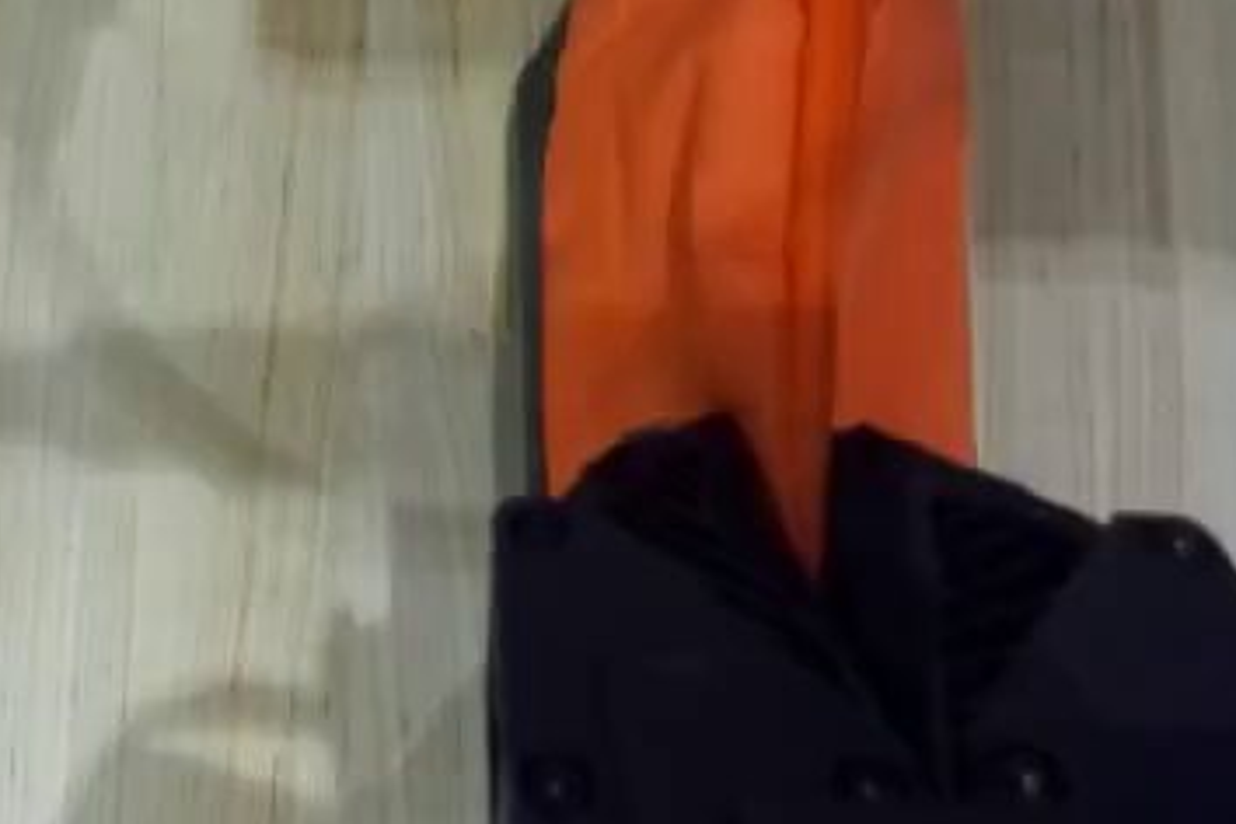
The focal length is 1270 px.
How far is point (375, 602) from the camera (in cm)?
26.8
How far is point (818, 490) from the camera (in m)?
0.181
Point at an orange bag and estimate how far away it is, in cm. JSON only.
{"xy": [748, 267], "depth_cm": 18.8}
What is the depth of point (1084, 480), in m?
0.278
